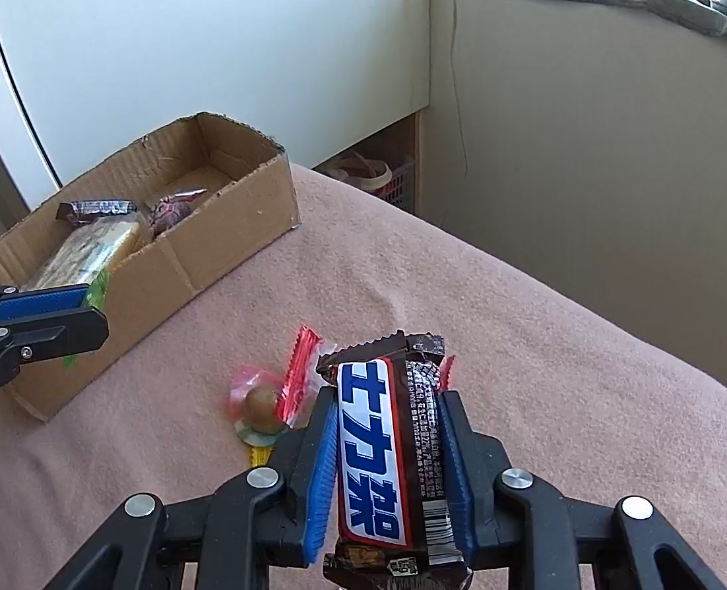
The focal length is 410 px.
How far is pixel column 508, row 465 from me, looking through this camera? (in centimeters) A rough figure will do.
8 centimeters
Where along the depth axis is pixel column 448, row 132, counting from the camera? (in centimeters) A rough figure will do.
70 centimeters
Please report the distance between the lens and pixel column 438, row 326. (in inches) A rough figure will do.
9 inches
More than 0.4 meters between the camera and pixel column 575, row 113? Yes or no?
yes
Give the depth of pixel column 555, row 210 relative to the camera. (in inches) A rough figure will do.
25 inches
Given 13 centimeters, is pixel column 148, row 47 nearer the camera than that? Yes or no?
no
